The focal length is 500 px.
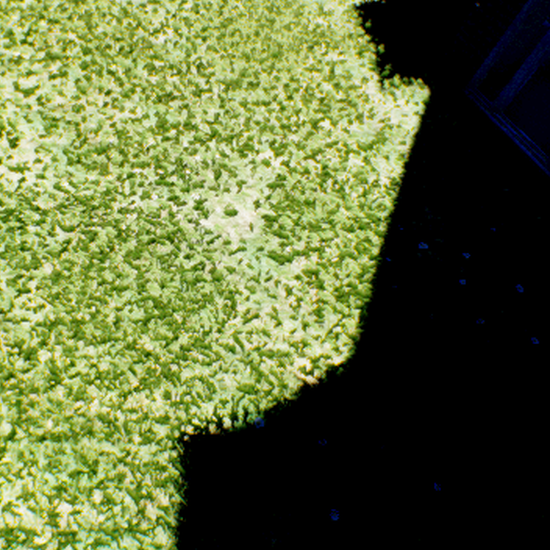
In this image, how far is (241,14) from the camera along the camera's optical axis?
839cm

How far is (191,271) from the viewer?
4.84 metres

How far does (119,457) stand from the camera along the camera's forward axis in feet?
11.9

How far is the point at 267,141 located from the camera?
6.32 meters

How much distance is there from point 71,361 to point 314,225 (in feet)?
9.37

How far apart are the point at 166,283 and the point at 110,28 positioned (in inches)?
189

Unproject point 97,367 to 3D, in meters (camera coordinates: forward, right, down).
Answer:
(3.97, -1.43, 0.74)

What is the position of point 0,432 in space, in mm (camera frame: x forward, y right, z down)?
(3410, -1922, 1094)

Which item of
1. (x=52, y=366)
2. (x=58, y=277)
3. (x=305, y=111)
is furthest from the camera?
(x=305, y=111)

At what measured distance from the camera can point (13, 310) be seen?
4.06m

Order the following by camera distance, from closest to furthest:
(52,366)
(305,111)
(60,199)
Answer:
(52,366), (60,199), (305,111)

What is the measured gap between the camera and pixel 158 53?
6919mm

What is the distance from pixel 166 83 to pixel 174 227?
265 cm

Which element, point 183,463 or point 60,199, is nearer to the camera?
point 183,463

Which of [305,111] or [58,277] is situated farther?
[305,111]

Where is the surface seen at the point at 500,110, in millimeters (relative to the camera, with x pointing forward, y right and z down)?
(7707, 3303, -2480)

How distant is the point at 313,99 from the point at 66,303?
15.9 feet

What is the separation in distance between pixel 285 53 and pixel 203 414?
20.6 feet

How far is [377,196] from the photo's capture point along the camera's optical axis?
6.13 metres

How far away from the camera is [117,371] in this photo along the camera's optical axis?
4.05 m

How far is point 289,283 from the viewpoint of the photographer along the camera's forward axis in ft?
16.5

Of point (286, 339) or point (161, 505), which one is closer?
point (161, 505)

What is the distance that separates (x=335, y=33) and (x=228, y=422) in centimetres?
758
